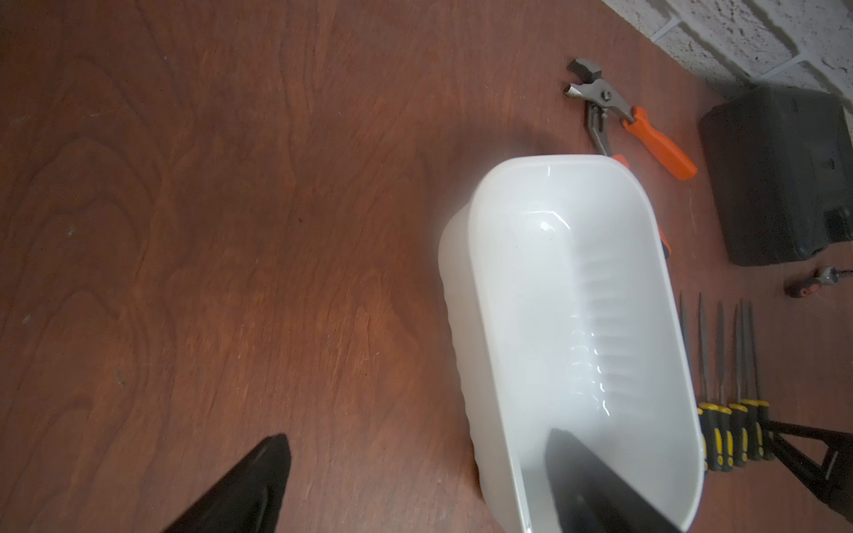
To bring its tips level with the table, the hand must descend 11 centimetres.
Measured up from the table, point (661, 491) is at 5 centimetres.
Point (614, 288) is 2 centimetres above the table.
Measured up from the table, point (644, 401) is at 4 centimetres.
